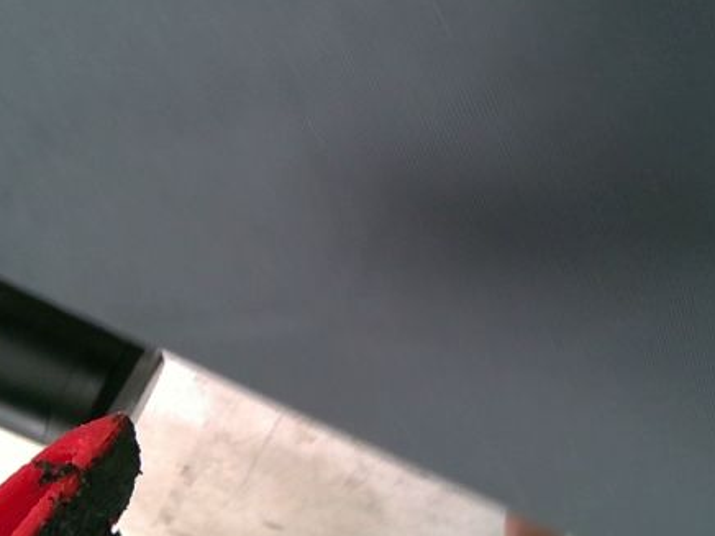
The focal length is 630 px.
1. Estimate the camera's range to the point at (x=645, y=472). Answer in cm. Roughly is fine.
About 24 centimeters
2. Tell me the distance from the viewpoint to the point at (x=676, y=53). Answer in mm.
About 142 millimeters
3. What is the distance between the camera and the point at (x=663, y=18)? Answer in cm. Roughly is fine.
About 14 centimeters
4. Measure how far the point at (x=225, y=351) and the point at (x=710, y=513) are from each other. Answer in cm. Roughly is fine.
About 21 centimeters
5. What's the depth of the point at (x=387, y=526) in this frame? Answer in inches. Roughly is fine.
About 72 inches
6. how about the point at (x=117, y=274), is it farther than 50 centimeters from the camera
No
